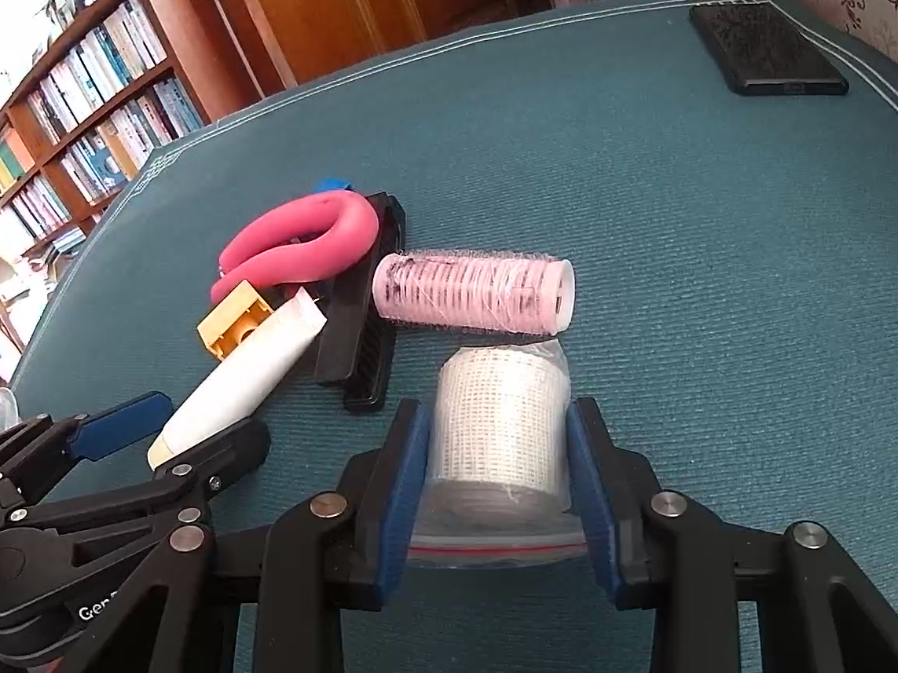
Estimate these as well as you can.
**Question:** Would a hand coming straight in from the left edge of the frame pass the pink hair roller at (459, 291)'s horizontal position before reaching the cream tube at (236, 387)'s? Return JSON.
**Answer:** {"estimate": "no"}

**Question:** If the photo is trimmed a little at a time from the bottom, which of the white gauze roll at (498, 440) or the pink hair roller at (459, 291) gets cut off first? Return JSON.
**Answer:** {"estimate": "the white gauze roll"}

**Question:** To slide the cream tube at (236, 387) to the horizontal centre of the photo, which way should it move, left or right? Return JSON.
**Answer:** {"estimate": "right"}

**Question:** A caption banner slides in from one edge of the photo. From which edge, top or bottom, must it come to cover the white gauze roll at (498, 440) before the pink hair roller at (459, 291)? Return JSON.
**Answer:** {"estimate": "bottom"}

